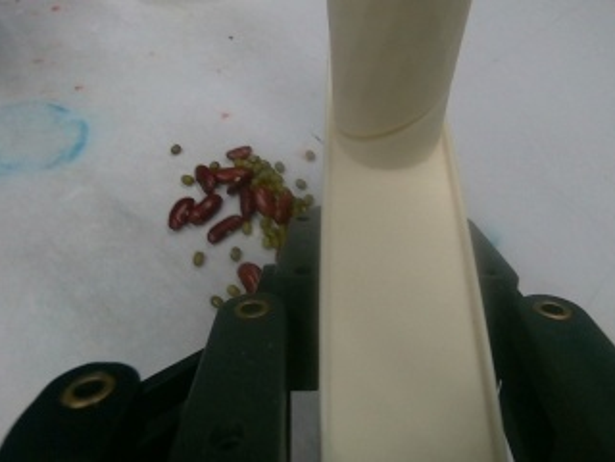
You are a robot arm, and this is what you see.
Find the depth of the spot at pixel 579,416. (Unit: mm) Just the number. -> 48
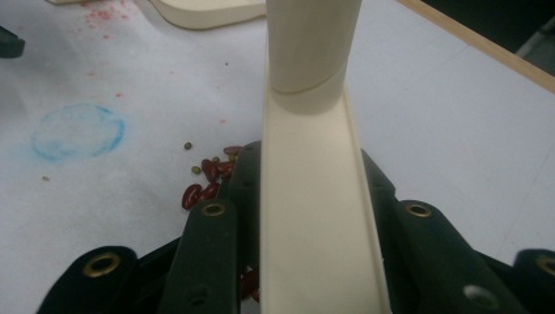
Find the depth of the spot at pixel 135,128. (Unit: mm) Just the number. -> 178
